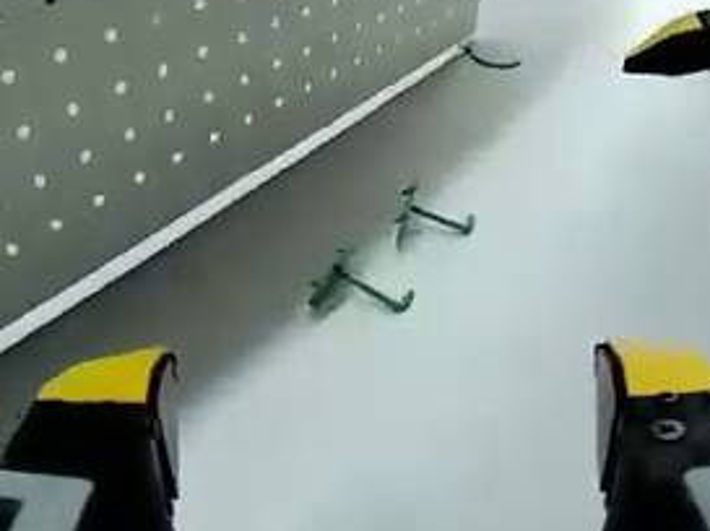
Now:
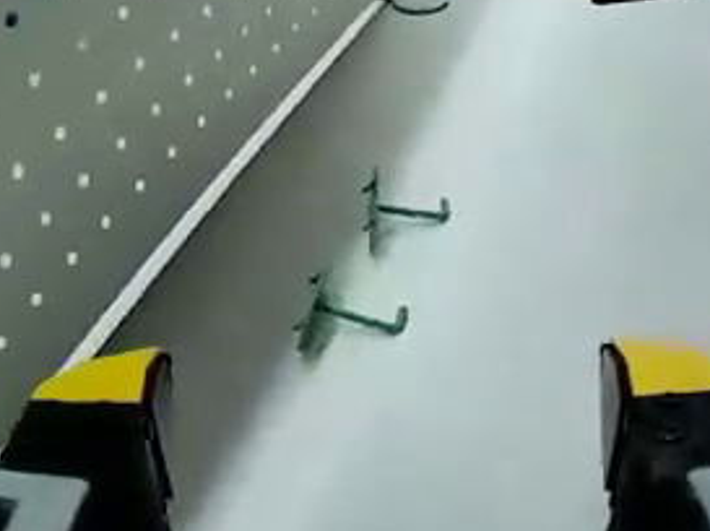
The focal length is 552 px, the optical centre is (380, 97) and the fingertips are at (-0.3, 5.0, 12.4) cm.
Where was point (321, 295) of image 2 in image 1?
[342, 263]
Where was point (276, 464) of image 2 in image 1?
[271, 407]
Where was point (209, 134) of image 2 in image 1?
[255, 131]
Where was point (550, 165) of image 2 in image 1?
[577, 208]
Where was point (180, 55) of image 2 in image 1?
[242, 56]
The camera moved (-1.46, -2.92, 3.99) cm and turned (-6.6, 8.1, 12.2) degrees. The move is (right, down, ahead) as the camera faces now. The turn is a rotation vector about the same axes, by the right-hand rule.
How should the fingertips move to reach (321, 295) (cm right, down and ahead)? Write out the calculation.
Match in image 1: (342, 263)
Lens distortion: small
With the camera's turn undone = (342, 263) rotated by (6.6, -8.1, -12.2) degrees = (294, 210)
Disparity in y = 210 - 295 = -85 px
Pixels from centre = 210 - 97 = 113 px
Depth = (focal length * move down - pixels from centre * move ahead) / disparity = (552 * (-2.92) - 113 * 3.99) / (-85) = (-1611.84 - 450.87) / (-85) = -2062.71 / (-85) = 24.3 cm
Right of the camera: about -2.7 cm
Down from the camera: about 9.1 cm
From the fingertips = (right, down, depth) - fingertips = (-2.7, 9.1, 24.3) - (-0.3, 5.0, 12.4) = (-2.4, 4.1, 11.9) cm
Would closing now pinch that exact spot? no
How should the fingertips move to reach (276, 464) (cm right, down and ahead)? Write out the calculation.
Match in image 1: (271, 407)
Lens distortion: too large to triangulate
Estimated depth: about 18.0 cm
Right of the camera: about -4.1 cm
Down from the camera: about 14.5 cm
From the fingertips = (right, down, depth) - fingertips = (-4.1, 14.5, 18.0) - (-0.3, 5.0, 12.4) = (-3.8, 9.5, 5.6) cm
Would closing now pinch that exact spot? no
